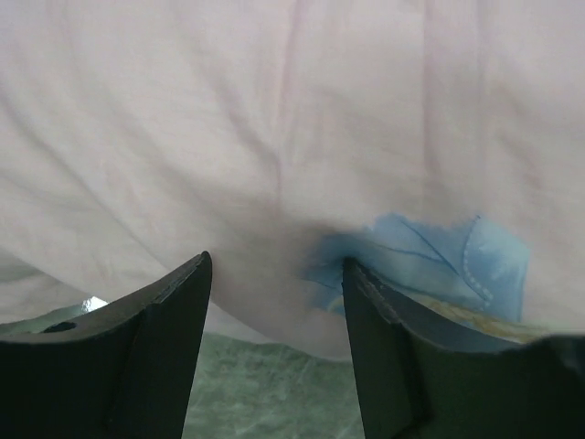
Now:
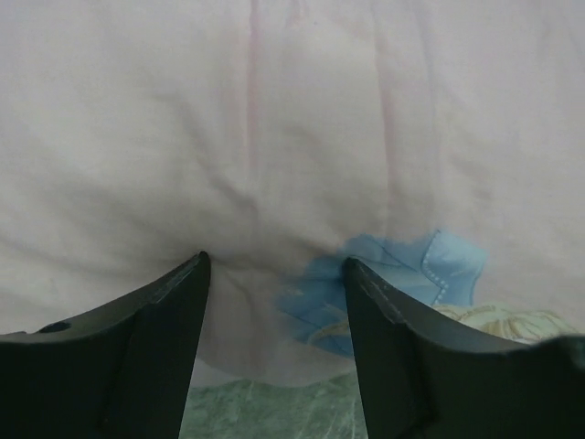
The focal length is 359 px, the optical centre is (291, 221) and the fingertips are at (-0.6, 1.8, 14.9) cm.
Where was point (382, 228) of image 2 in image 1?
[415, 207]
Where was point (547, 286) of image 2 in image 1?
out of view
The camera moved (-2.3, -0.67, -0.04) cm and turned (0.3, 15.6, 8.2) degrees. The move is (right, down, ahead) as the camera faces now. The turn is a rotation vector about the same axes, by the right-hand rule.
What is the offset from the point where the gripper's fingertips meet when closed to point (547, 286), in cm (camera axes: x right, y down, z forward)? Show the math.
Same point in image 1: out of view, so can't triangulate
Depth ≈ 14.3 cm
Right of the camera = (x - centre x) × depth / focal length = (547 - 291) × 14.3 / 359 = 10.2 cm
Down from the camera = (y - centre y) × depth / focal length = (286 - 221) × 14.3 / 359 = 2.6 cm
Offset = (right, down, depth) - fingertips = (10.2, 2.6, 14.3) - (-0.6, 1.8, 14.9) = (10.8, 0.8, -0.6) cm
Between the fingers? no
